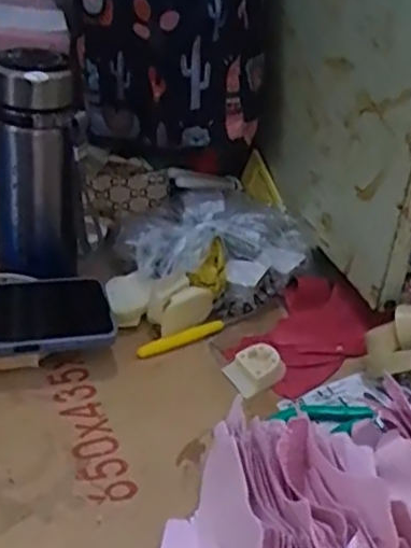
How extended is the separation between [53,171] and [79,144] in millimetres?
35

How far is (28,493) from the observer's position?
45.7 cm

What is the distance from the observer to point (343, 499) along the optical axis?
16.05 inches

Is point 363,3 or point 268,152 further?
point 268,152

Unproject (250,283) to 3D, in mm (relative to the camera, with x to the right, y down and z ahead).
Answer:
(39, 8, 612)

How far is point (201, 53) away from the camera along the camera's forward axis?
23.53 inches

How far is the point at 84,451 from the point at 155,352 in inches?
4.39

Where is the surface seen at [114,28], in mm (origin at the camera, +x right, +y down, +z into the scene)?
(-75, -202, 583)

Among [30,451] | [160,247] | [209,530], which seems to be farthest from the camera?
[160,247]

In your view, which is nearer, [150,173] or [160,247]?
[160,247]

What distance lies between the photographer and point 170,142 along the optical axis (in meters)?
0.649

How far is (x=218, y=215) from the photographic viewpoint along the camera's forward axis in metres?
0.651

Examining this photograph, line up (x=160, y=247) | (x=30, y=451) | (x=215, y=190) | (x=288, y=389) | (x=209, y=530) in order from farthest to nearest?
(x=215, y=190) > (x=160, y=247) > (x=288, y=389) > (x=30, y=451) > (x=209, y=530)

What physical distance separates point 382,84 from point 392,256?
0.430 feet

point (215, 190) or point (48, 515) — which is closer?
point (48, 515)

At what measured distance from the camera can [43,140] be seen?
21.70 inches

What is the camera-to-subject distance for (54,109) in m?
0.532

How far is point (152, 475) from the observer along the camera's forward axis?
47.8cm

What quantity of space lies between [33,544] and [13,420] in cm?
10.0

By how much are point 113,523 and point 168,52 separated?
369 mm

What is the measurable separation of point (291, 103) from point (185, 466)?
1.163 feet

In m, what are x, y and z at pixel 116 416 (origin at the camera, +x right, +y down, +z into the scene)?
(-0.065, 0.104, 0.520)

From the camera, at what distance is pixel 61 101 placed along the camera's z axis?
1.793 feet
